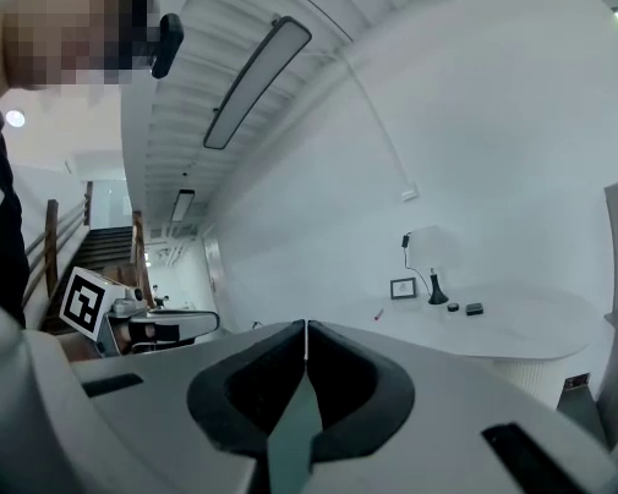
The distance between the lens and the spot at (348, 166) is 1.15 metres.
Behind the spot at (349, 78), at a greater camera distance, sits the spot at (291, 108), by 0.44 metres.
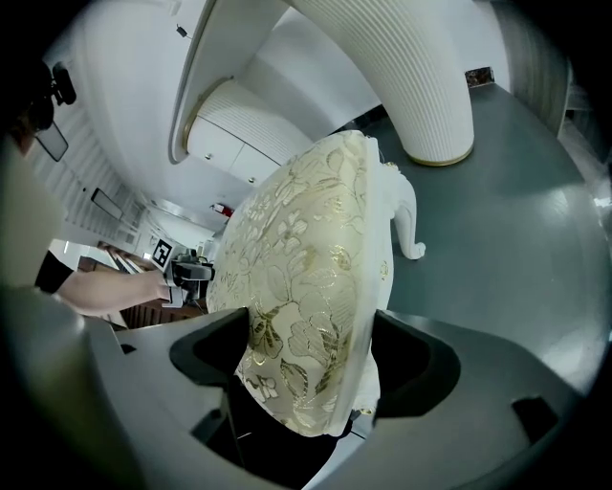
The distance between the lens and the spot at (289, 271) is 0.09 metres.
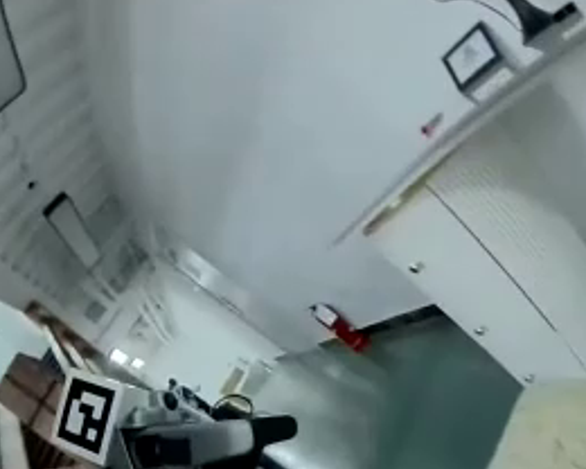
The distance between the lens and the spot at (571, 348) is 0.50 metres.
